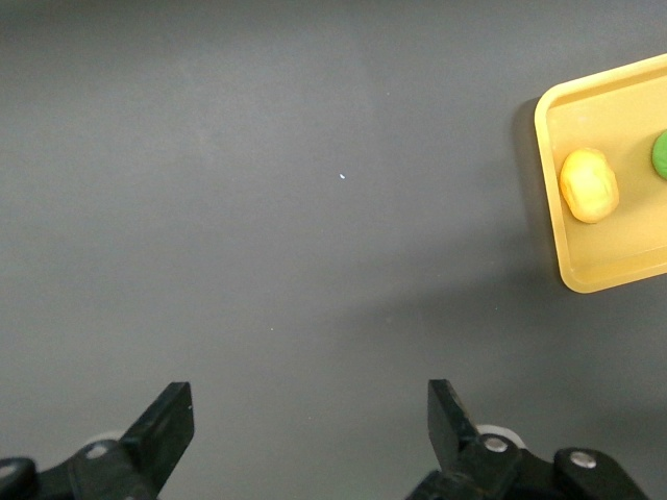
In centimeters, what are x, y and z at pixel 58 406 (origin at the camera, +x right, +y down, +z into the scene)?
(-39.6, 21.7, 57.0)

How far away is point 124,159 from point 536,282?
0.562 meters

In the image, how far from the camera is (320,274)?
538 mm

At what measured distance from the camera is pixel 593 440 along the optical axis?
591 millimetres

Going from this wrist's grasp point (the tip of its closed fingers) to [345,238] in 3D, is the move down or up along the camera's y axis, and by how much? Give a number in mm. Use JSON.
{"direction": "up", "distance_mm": 84}

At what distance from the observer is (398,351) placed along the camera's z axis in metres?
0.560

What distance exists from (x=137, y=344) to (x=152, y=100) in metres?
0.323

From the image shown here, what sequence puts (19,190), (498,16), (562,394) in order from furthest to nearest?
(562,394), (19,190), (498,16)

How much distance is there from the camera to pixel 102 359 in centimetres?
55.8

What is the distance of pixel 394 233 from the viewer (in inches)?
20.81

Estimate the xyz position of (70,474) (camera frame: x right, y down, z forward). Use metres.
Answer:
(-0.065, 0.054, 0.098)

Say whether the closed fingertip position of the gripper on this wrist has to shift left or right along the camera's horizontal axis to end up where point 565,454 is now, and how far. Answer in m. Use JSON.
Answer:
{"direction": "right", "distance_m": 0.068}

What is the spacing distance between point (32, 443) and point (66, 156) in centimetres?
41.6

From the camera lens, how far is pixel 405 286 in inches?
21.36

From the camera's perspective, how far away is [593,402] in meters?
0.579

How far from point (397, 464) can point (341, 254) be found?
327mm

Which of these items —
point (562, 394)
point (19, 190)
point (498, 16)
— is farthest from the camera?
point (562, 394)

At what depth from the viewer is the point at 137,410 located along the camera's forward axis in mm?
573

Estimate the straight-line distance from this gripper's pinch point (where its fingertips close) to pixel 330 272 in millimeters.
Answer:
375

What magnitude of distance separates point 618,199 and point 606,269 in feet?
0.350

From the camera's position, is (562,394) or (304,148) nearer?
(304,148)

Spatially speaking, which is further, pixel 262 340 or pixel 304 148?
pixel 262 340

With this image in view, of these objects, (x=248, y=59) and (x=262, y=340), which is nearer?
(x=248, y=59)

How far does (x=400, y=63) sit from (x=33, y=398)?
67.4cm

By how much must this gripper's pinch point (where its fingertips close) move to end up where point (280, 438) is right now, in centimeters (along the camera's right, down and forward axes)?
(-7.1, 20.4, 42.0)

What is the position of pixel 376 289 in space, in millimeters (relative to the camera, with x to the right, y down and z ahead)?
(54, 46, 543)

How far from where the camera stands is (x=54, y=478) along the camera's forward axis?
102 millimetres
